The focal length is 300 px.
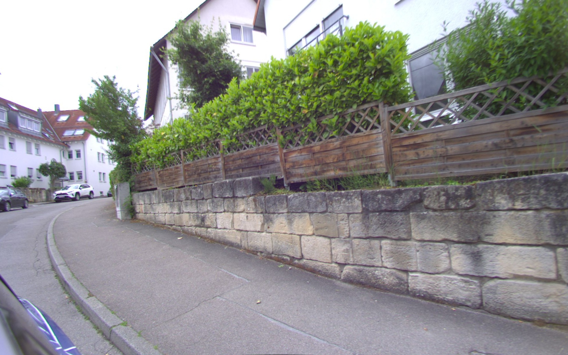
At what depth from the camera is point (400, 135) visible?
3534 mm

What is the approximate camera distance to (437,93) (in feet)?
10.6

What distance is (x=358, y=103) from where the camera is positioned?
3.87 m

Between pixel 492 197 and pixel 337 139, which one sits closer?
pixel 492 197

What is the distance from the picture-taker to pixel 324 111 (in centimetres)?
426

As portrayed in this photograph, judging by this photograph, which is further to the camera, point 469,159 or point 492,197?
point 469,159

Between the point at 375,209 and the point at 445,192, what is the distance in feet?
2.32

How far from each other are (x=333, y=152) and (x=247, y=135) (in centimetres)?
197

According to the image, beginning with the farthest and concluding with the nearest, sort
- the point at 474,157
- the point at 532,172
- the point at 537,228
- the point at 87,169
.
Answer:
the point at 87,169, the point at 474,157, the point at 532,172, the point at 537,228

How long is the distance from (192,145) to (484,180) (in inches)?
230

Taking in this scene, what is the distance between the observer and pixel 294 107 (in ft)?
14.7

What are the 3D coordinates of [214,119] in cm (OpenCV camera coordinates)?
(-136, -117, 620)

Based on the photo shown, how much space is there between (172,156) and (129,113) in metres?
3.61

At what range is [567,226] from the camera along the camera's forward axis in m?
2.26

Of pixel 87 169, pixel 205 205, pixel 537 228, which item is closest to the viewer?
pixel 537 228

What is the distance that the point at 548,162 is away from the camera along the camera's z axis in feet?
8.83

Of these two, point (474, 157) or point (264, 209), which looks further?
point (264, 209)

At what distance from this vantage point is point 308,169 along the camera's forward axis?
4.48 m

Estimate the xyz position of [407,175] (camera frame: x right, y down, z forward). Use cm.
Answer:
(151, -1, 349)

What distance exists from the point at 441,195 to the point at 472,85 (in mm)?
1589

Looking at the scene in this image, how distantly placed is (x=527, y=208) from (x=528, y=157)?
63 cm

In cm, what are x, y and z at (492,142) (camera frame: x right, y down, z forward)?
(212, -33, 294)

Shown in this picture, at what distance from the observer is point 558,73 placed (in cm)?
269
